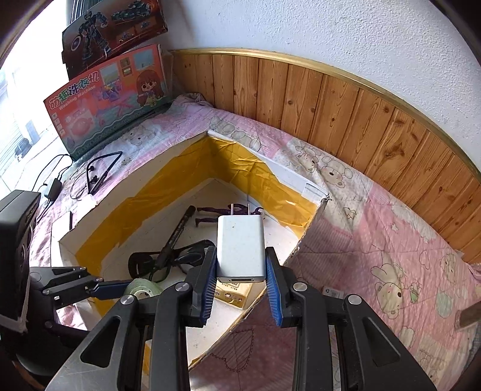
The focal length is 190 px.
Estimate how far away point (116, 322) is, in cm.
5.1
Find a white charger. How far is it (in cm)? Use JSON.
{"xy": [240, 250], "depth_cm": 11.1}
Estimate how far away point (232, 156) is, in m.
0.296
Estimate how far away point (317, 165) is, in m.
0.425
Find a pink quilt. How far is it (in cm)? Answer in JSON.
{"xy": [391, 241], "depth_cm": 29.1}
